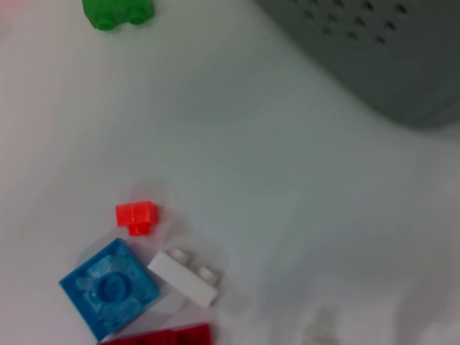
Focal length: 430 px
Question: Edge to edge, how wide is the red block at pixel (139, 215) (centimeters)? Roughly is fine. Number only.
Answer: 2

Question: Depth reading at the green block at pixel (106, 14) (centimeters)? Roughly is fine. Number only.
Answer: 21

